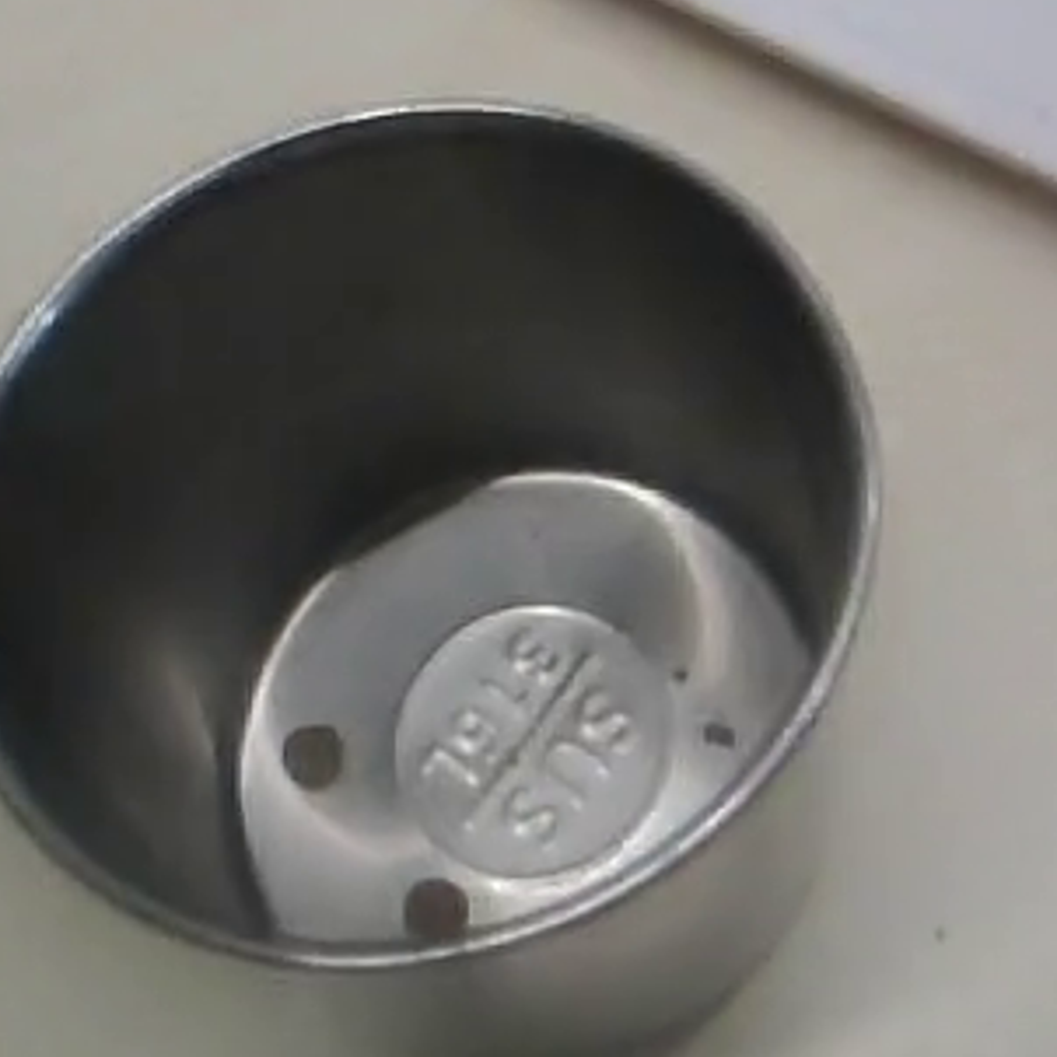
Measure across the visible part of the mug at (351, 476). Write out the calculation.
Actual span ≈ 11.0 cm
Endpoints: (124, 222), (773, 948)
Span in pixels = √((773 - 124)² + (948 - 222)²) = 974 px
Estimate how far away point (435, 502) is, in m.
0.229
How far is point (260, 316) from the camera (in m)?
0.187
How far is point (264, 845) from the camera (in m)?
0.213
